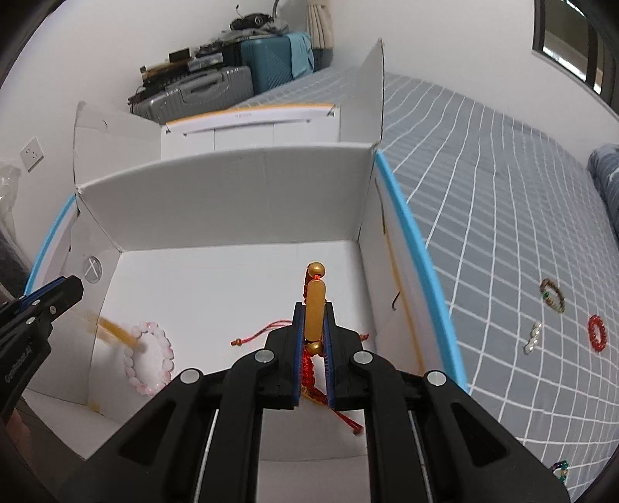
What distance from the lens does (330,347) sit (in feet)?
0.272

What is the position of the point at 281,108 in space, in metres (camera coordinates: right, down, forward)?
(-0.062, -0.255, 0.364)

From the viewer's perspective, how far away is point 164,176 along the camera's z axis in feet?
0.595

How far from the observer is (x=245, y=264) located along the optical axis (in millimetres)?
251

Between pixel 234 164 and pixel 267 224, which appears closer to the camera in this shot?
pixel 234 164

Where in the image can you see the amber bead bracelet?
(112,329)

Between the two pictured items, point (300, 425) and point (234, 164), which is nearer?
point (300, 425)

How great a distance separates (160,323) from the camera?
20.4 cm

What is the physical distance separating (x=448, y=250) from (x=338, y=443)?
0.818 ft

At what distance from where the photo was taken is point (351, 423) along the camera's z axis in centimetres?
15.7

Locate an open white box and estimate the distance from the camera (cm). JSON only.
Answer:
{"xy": [232, 201], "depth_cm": 21.6}

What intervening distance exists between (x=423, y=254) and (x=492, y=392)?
18.4 centimetres

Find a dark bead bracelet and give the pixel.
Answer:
(553, 296)

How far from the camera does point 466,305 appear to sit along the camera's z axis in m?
0.219

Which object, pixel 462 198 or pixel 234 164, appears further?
pixel 462 198

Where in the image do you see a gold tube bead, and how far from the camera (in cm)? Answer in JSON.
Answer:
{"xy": [315, 310], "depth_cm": 10.2}

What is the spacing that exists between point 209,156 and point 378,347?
0.218 metres

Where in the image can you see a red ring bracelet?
(598,333)

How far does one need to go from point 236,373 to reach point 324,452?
148mm

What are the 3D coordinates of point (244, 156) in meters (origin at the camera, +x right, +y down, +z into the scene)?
(-0.059, -0.079, 0.179)

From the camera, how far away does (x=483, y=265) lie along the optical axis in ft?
0.837

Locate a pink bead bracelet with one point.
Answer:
[149,356]

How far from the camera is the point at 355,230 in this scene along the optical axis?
0.840 feet
